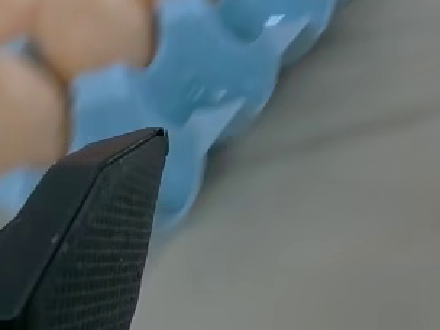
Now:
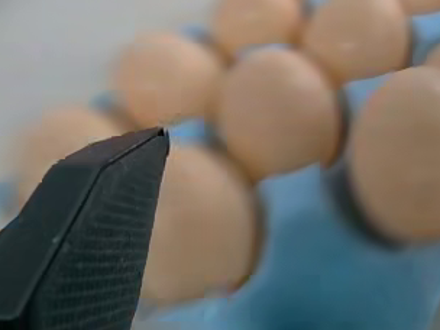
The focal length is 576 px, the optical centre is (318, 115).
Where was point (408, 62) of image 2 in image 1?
out of view
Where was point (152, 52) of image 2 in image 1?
out of view
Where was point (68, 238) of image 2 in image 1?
on the gripper
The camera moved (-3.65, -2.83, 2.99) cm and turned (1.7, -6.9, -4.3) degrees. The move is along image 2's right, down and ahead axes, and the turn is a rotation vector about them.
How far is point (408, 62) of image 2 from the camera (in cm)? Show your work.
Same point in image 1: out of view, so can't triangulate
Depth ≈ 19.6 cm
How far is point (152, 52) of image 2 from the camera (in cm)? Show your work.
Same point in image 1: out of view, so can't triangulate
Depth ≈ 18.1 cm
